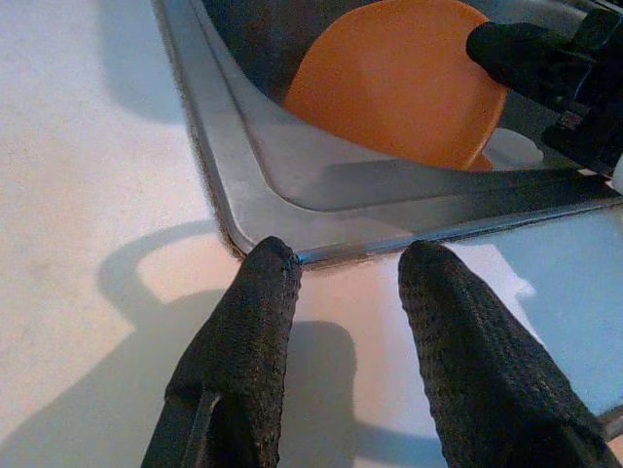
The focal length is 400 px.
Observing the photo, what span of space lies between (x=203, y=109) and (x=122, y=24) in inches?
4.17

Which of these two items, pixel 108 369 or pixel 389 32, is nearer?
pixel 108 369

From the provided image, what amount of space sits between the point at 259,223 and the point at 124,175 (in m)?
0.058

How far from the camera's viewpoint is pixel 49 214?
135 millimetres

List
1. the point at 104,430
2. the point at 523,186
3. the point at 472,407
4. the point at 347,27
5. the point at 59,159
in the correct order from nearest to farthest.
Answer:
1. the point at 472,407
2. the point at 104,430
3. the point at 59,159
4. the point at 523,186
5. the point at 347,27

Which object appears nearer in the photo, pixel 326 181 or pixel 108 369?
pixel 108 369

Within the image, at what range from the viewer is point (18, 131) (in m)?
0.159

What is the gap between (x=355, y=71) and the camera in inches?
9.56

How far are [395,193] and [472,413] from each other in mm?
116

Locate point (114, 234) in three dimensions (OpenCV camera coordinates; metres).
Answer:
(-0.066, -0.002, 0.134)

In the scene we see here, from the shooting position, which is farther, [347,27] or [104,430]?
[347,27]

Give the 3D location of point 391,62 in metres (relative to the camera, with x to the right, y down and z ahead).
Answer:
(0.050, -0.108, 0.240)

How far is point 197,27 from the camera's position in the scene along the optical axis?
0.748 feet

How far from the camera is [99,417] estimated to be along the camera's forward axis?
101 mm

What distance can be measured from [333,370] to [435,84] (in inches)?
7.44

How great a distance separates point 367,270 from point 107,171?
0.106 metres

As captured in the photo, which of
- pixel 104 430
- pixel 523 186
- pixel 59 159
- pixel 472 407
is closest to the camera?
pixel 472 407

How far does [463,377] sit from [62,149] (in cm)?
16.4

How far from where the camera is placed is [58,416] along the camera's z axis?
0.326ft

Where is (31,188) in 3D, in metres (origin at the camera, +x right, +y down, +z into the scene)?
(-0.099, -0.018, 0.141)

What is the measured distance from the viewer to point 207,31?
9.04 inches

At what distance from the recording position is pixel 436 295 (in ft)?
0.257

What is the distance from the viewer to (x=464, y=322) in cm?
6.9
